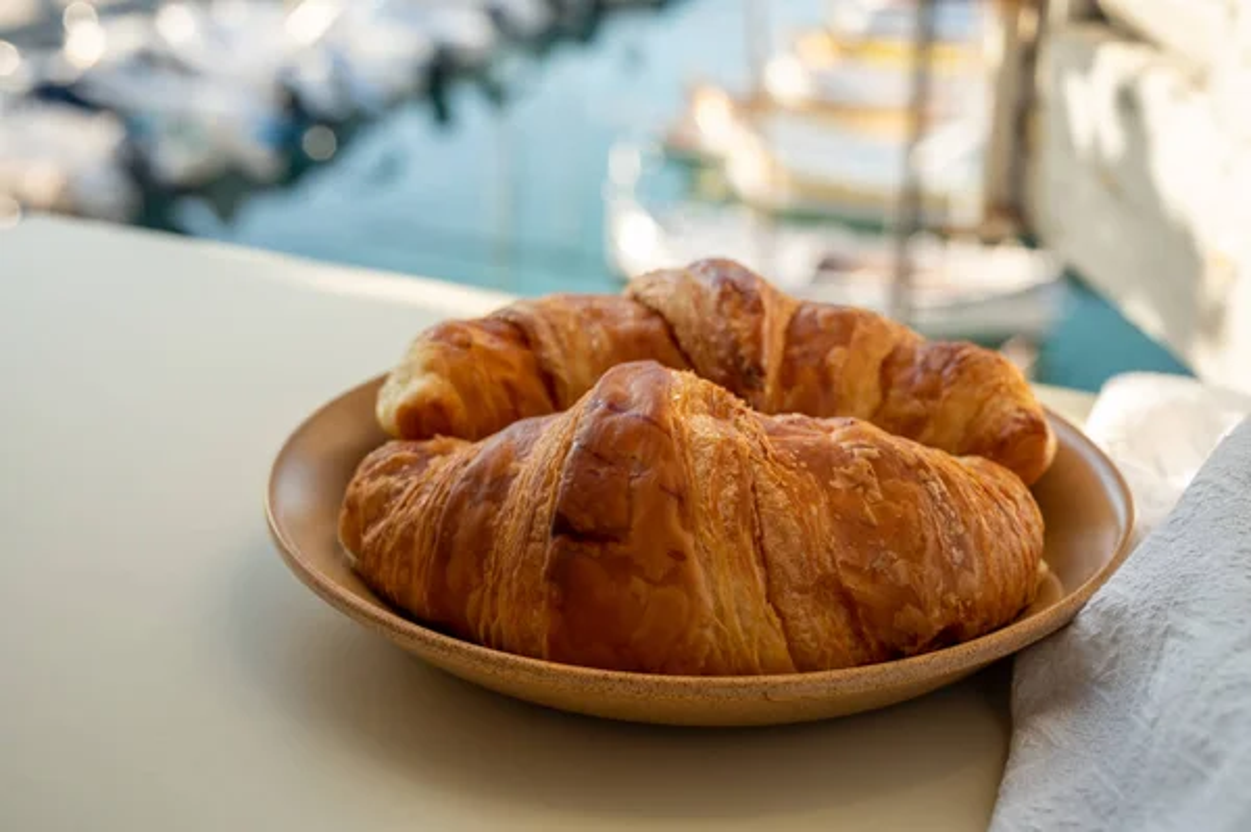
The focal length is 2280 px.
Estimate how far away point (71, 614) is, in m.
0.600
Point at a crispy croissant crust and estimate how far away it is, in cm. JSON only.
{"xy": [691, 536], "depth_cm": 50.5}
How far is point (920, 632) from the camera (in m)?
0.516
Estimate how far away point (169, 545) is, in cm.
64.2
